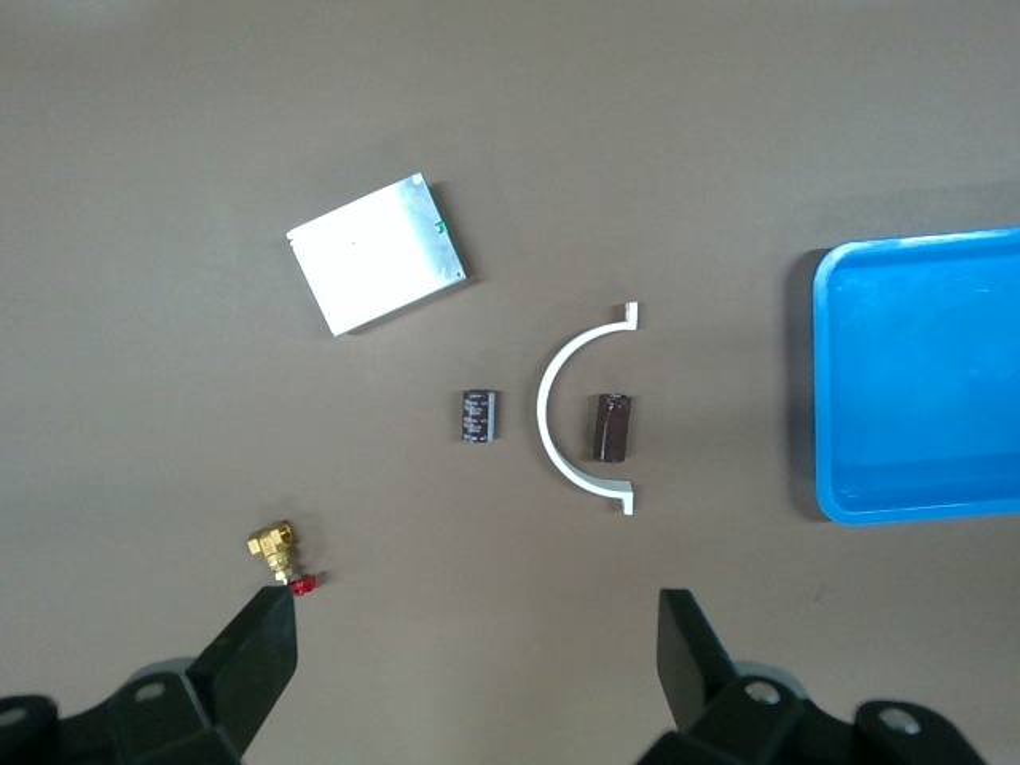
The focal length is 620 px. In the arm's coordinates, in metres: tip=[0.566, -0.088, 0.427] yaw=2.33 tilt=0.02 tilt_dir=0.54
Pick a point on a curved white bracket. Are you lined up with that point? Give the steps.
Curved white bracket: pixel (617, 490)
Spot straight below the gripper: (506, 406)
Gap right in the image ≈ 0.103 m
Gap up in the image ≈ -0.079 m
Image right, in the arm's axes = (cos(yaw), sin(yaw)) = (cos(2.33), sin(2.33)) = (-0.688, 0.725)
Image up, in the arm's axes = (-sin(yaw), cos(yaw)) = (-0.725, -0.688)
Move = gap right × image right + gap up × image up = 0.103 × (-0.688, 0.725) + (-0.079) × (-0.725, -0.688) = (-0.014, 0.129) m
Goal = tip + move = (0.566, -0.088) + (-0.014, 0.129) = (0.552, 0.041) m
Distance to move = √((-0.014)² + 0.129²) = 0.130 m
Lined up (within 0.02 m)? 0.130 ≥ 0.02, so no
